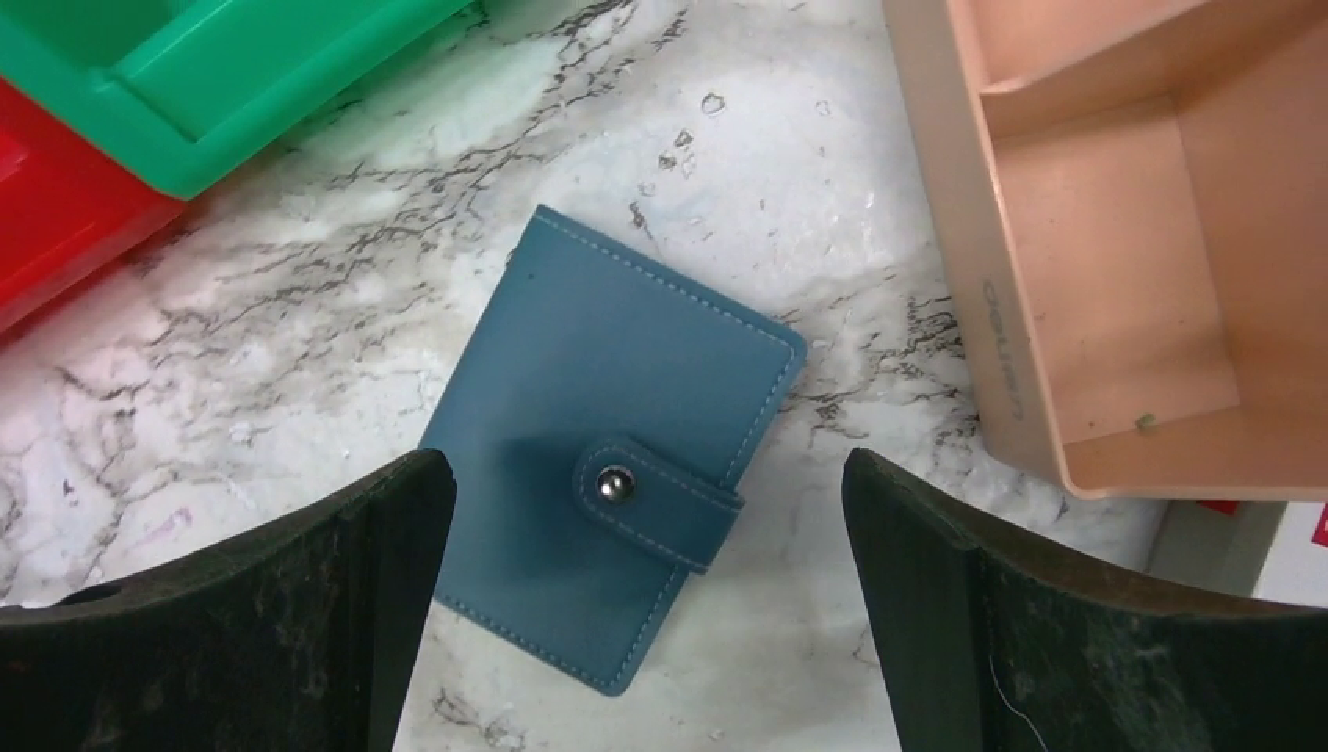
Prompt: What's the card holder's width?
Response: About 8.0cm, judging by the image.

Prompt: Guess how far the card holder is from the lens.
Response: About 16.8cm from the camera.

